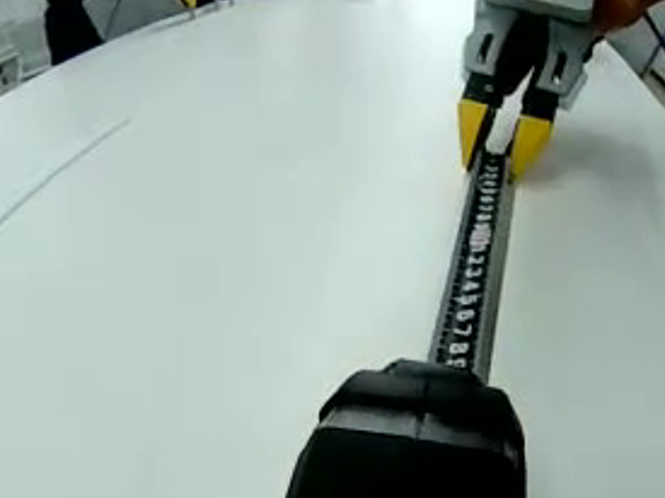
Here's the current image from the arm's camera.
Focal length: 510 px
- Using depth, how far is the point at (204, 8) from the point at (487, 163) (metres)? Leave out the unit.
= 1.462
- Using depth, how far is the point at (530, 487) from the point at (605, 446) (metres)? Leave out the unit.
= 0.039
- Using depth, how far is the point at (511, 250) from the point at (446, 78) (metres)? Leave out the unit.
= 0.363
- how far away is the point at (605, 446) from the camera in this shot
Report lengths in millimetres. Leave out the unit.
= 167
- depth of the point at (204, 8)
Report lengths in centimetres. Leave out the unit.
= 149.2
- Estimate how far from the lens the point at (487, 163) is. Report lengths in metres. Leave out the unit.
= 0.341
